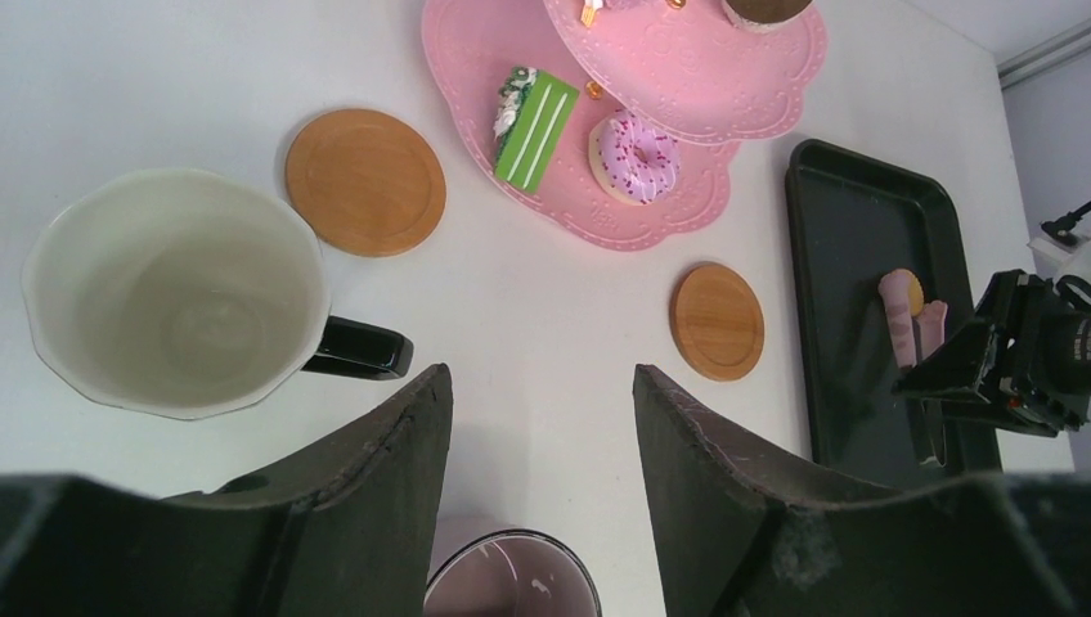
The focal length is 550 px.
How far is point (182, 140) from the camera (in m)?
0.284
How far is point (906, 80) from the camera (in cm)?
63.3
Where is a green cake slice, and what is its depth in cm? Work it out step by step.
Location: (539, 97)
Endpoints: (502, 179), (548, 74)
Apparent size = √((548 - 502)² + (179 - 74)²) = 115 px
Actual size ≈ 6.9 cm
Depth = focal length × actual size / apparent size = 550 × 6.9 / 115 = 33.0 cm
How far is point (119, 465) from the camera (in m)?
0.245
